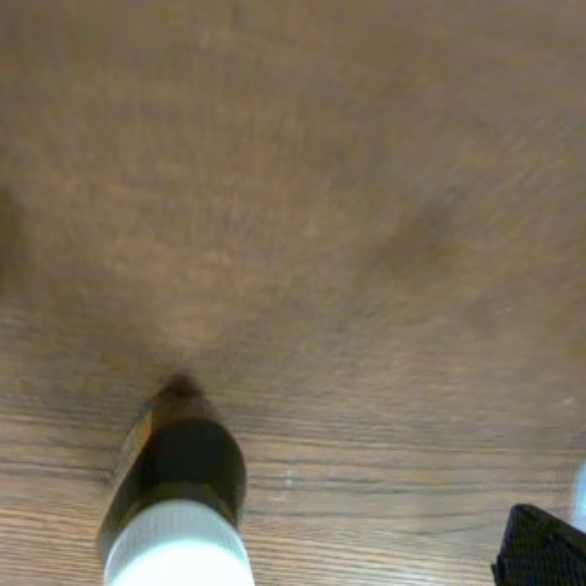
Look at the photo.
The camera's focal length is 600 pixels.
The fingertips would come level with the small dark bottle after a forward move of 9mm.
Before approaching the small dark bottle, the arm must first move 7mm to the left and 19mm down.
